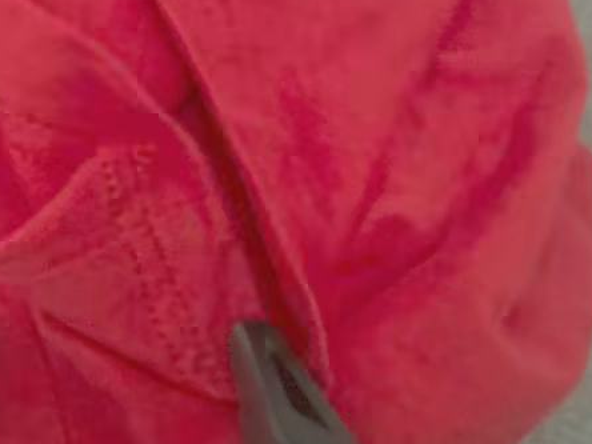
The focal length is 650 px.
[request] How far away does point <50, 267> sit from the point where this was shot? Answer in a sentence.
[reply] The camera is 9.0 centimeters from point <50, 267>.
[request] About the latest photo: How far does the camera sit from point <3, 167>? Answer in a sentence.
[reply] Its depth is about 9.7 centimeters.
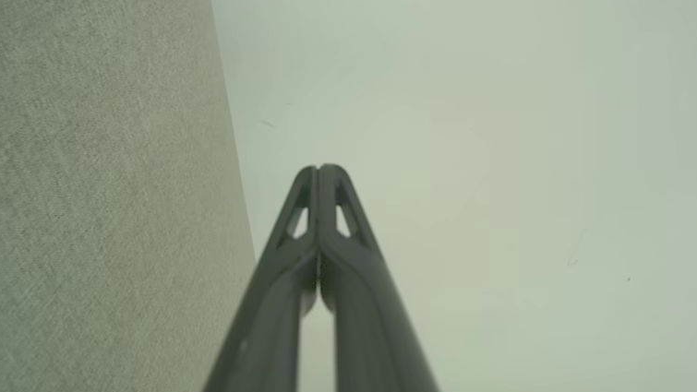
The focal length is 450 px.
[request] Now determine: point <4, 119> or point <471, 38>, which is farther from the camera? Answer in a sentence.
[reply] Point <471, 38> is further away.
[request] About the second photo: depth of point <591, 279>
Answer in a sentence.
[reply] The depth is 66.5 centimeters.
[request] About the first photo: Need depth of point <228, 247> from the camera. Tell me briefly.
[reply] About 10.2 centimeters from the camera.
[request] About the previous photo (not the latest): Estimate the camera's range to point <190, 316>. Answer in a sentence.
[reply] Point <190, 316> sits about 9.8 centimeters away.
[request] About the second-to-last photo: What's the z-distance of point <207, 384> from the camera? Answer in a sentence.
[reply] It's 9.9 centimeters away.
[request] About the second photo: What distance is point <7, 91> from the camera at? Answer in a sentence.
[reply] I'd estimate 15.8 centimeters.
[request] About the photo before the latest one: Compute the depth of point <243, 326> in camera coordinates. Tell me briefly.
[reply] Depth: 9.9 centimeters.
